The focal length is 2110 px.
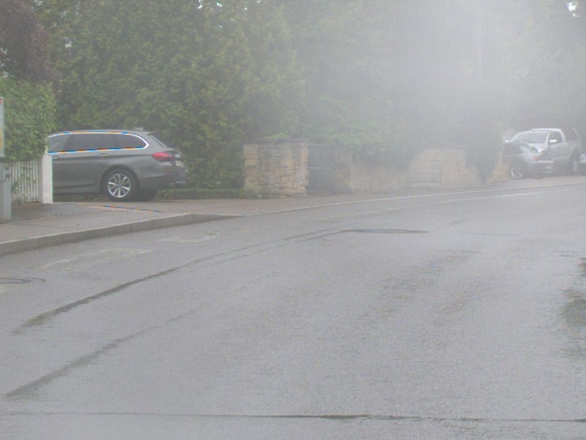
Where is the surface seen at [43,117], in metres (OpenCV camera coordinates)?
(-4.05, -1.66, 34.12)

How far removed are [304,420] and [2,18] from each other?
1886 centimetres

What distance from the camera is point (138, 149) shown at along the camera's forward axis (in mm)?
41952

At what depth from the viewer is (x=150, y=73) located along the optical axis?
1890 inches

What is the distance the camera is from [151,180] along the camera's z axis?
41890 mm

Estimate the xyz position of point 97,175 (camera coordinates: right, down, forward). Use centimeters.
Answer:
(-390, -87, 4202)

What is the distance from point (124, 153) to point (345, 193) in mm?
7583

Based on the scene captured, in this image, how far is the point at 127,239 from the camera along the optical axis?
2789 cm

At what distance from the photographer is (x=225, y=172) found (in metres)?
47.7

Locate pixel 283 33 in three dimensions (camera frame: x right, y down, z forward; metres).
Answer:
(-0.21, -4.19, 47.70)

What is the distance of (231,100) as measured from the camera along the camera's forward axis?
47686 mm

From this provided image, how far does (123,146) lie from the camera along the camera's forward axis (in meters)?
42.0

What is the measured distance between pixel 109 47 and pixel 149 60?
3.34 feet

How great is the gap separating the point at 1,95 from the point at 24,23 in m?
1.82

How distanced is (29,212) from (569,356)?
53.5 feet

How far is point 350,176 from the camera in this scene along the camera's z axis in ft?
167

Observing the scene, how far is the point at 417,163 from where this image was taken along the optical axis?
179 ft

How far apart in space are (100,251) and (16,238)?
1017 millimetres

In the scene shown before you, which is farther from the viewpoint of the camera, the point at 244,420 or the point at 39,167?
the point at 39,167
